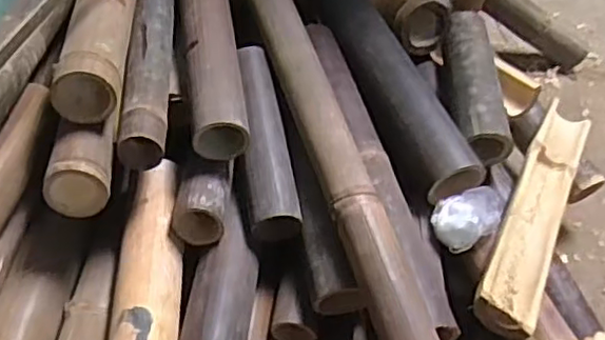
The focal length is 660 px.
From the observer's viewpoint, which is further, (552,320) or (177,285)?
(552,320)

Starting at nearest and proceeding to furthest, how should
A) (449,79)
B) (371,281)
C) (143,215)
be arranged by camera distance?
(371,281) → (143,215) → (449,79)

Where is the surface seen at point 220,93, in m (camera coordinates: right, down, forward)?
(-0.090, -0.084, 0.716)

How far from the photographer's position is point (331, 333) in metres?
0.72

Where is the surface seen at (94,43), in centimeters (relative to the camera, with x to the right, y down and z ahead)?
(-21.9, -13.3, 67.1)

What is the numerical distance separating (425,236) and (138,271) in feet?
1.13

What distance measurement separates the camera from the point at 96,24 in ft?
2.29

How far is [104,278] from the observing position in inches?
28.20

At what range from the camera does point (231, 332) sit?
64.8 cm

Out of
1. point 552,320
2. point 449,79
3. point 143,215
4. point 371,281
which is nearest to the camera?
point 371,281

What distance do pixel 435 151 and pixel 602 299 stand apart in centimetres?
39.0

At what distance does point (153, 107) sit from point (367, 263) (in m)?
0.27

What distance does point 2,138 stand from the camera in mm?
669

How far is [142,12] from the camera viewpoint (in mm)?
816

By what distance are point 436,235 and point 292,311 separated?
20.2 cm

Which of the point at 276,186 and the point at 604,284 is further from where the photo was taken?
the point at 604,284

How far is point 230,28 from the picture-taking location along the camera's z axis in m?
0.81

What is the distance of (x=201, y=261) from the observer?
0.71 meters

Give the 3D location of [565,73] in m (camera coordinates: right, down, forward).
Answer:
(0.464, -0.174, 1.290)

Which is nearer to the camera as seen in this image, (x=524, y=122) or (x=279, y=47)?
(x=279, y=47)

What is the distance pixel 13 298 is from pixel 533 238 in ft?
1.96

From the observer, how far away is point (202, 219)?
0.71 meters

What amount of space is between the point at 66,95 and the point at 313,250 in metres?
0.31
